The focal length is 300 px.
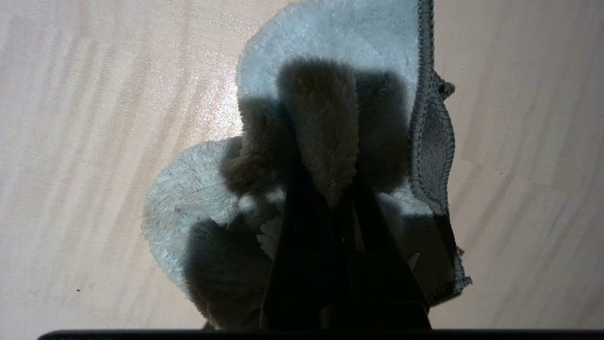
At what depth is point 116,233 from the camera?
0.16 m

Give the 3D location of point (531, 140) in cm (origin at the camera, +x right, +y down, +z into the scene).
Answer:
(12.4, -1.6, 16.4)

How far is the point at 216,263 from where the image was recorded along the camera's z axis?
0.13 meters

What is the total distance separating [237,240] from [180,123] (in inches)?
2.59

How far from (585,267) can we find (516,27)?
14.5cm

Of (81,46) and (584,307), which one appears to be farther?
(584,307)

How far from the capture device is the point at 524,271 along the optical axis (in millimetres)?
178

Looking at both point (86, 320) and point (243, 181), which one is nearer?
point (243, 181)

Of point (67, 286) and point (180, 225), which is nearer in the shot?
point (180, 225)

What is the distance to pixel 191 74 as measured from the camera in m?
0.15

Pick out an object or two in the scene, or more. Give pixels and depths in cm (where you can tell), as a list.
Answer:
- cloth (330, 43)
- tabletop (95, 142): 15.3 cm

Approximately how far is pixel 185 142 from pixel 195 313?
0.319 feet

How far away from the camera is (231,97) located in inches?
6.02

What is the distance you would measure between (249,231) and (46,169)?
0.11 meters

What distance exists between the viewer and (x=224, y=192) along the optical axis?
0.14 metres

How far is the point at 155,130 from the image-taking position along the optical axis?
15.4cm

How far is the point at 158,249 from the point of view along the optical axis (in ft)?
0.46

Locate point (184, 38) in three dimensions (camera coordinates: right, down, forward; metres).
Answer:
(-0.057, -0.064, 0.147)
